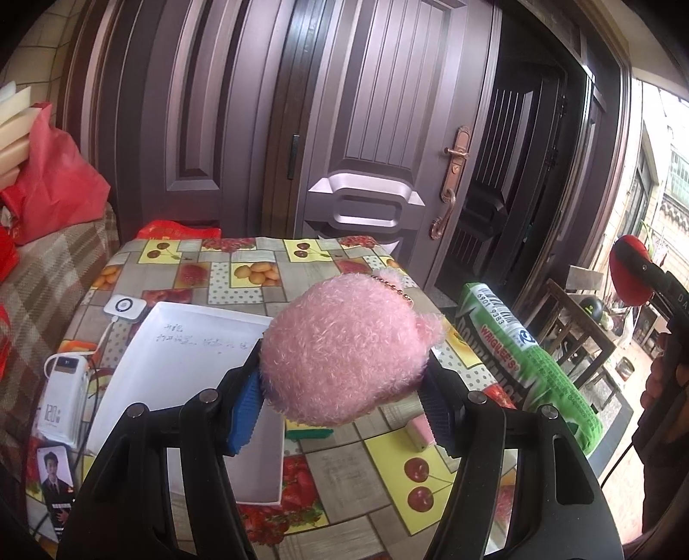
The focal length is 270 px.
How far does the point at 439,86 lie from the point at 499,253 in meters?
1.301

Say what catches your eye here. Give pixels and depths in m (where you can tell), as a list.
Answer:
- small white charger puck (124, 307): 0.395 m
- white shallow box (181, 371): 0.346 m
- pink plush toy (345, 349): 0.088 m
- white power bank (65, 401)
- apple (622, 275)
- counter (336, 470): 0.281 m

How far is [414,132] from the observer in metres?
0.909

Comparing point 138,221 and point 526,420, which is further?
point 138,221

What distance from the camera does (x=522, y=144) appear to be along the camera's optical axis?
1.322 metres

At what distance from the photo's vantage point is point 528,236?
150.8cm

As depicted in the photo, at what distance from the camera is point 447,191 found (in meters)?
1.072

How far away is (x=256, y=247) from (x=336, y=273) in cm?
23.9

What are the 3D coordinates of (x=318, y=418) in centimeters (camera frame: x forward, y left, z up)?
(8.2, 0.7, -4.7)

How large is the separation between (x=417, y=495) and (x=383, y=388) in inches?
12.31

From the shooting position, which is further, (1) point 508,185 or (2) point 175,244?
(1) point 508,185

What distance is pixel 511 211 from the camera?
153.4 cm

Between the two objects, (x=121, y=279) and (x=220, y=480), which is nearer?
(x=220, y=480)

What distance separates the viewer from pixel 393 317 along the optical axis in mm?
97

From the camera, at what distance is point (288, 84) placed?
60.9 centimetres

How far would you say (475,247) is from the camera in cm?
185.6

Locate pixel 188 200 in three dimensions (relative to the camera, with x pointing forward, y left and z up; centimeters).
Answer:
(83.9, 56.5, 30.3)

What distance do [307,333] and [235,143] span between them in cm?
90.8
